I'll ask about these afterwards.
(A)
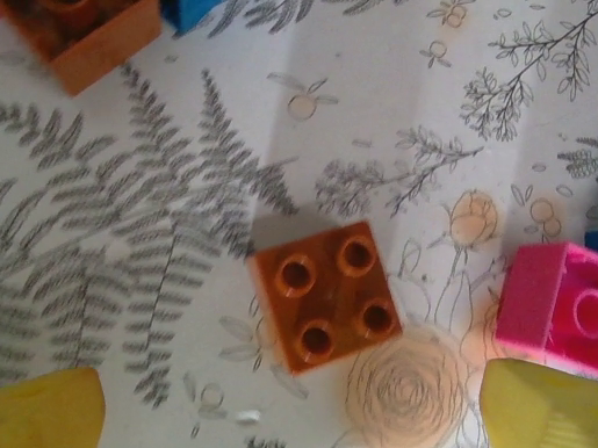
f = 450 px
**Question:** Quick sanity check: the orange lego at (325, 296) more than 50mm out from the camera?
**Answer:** yes

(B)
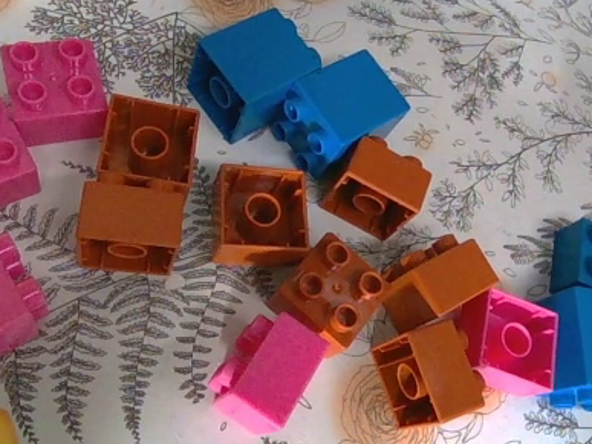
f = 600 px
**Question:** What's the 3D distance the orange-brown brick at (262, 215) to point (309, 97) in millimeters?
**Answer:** 48mm

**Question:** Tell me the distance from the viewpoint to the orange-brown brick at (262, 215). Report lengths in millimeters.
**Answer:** 221mm

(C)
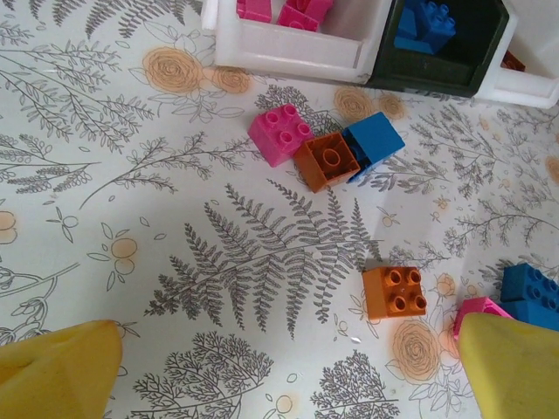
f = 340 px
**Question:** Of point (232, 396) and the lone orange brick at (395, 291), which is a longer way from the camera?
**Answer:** the lone orange brick at (395, 291)

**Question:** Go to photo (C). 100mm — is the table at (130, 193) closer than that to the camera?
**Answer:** no

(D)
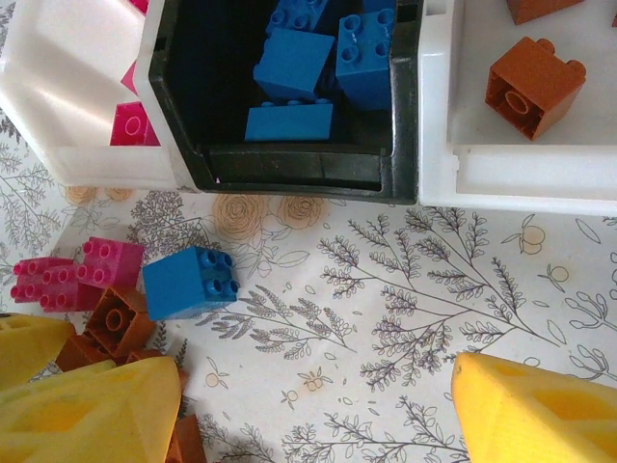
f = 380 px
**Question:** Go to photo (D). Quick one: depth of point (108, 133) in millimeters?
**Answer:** 277mm

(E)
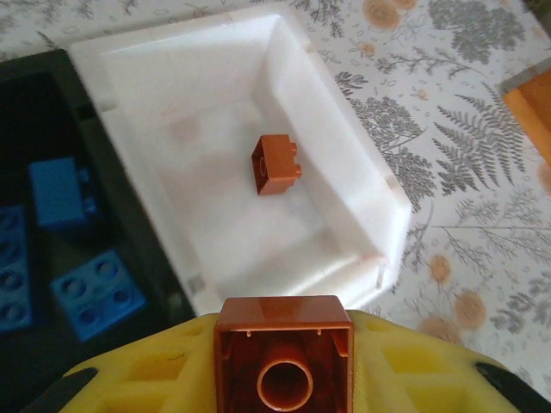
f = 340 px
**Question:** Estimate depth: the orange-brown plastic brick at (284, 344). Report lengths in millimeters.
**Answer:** 79mm

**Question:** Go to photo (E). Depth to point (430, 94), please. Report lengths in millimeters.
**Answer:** 316mm

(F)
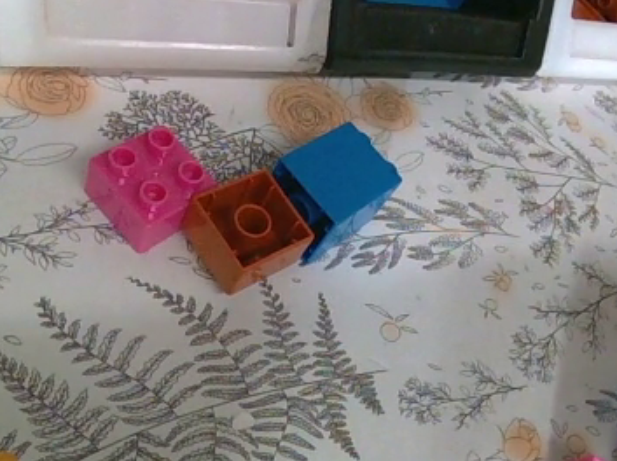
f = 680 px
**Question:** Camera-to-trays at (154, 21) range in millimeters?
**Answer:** 245mm

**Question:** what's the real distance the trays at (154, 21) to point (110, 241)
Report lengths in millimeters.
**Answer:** 79mm

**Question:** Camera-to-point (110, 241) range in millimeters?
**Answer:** 238mm

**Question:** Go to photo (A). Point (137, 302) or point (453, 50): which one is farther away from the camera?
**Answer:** point (453, 50)

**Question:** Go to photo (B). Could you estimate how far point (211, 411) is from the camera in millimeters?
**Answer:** 203mm

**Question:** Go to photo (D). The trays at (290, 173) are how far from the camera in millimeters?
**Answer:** 186mm

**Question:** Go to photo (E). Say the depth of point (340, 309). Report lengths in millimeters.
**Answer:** 84mm

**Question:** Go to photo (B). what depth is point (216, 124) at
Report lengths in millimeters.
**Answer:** 244mm

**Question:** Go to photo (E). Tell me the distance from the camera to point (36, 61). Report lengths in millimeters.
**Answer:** 146mm

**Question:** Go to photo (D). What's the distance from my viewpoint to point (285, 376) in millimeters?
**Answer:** 207mm

